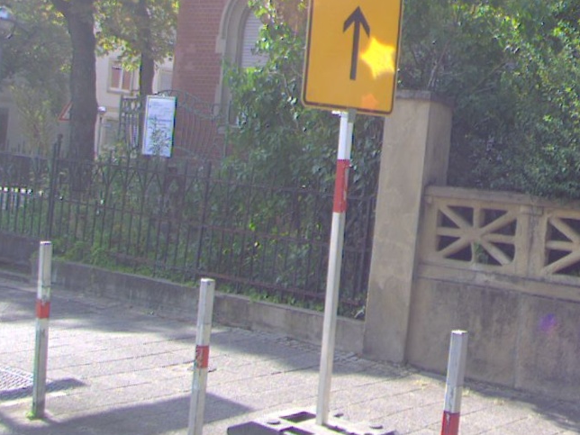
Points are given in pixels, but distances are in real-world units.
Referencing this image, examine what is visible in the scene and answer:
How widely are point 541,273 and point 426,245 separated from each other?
99 cm

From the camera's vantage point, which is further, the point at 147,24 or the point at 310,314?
the point at 147,24

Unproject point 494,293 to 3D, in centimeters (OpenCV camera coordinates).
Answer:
(150, 54, 638)

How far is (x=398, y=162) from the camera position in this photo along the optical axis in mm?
6895

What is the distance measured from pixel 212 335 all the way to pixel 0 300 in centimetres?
243

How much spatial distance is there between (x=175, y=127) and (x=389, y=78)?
1057 centimetres

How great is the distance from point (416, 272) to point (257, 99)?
2.59m

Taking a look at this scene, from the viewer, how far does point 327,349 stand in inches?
283

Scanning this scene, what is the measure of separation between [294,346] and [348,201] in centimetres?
128

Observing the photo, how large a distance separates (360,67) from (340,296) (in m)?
3.80

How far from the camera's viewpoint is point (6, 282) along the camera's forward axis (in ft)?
32.6

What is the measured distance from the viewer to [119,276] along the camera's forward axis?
893cm

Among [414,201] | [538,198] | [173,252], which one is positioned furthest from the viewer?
[173,252]

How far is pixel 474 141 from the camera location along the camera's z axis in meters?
8.21

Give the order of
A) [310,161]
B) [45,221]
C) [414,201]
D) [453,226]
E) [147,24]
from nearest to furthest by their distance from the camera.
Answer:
[414,201] < [453,226] < [310,161] < [45,221] < [147,24]

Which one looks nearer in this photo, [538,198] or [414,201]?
[538,198]

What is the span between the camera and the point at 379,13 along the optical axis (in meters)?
3.99

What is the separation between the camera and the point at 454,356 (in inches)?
258

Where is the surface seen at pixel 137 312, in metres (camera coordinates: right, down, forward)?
(-1.36, 0.84, 8.60)

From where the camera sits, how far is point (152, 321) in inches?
323

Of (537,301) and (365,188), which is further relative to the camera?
(365,188)

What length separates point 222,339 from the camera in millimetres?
7481

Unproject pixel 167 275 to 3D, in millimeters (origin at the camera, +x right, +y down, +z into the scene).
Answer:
(-1138, 532, 8853)
